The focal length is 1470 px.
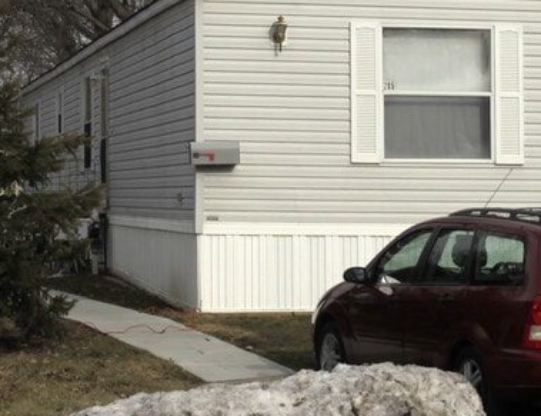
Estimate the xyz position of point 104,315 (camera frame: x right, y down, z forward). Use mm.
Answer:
(-2018, 1305, 17989)

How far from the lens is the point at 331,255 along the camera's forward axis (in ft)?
60.9

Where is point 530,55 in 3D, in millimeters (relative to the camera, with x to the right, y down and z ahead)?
(3324, -1955, 18830)

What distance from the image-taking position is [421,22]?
18629 millimetres

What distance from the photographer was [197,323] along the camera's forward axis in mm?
17359

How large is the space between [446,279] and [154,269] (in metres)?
9.91

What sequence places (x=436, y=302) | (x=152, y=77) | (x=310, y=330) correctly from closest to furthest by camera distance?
(x=436, y=302) < (x=310, y=330) < (x=152, y=77)

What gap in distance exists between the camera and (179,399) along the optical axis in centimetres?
964

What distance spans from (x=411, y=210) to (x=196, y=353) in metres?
5.11

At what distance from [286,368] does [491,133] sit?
20.6 ft

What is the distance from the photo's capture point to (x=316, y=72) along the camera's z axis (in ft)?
60.4

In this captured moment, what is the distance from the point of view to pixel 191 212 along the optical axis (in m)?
18.3

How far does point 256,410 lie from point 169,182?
10.4m

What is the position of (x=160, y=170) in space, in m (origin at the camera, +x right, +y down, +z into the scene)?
(-1.50, -0.51, 20.10)

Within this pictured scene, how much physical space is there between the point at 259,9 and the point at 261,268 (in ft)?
10.6

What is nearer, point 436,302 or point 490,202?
point 436,302

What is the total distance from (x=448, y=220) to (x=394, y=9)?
7.47 m

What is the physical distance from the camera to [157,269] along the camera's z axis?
2051 cm

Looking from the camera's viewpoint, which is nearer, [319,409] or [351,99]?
[319,409]

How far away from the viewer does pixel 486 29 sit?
18.8 metres

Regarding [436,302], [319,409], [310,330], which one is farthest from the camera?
[310,330]

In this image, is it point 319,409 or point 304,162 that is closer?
point 319,409

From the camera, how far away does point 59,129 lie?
1146 inches
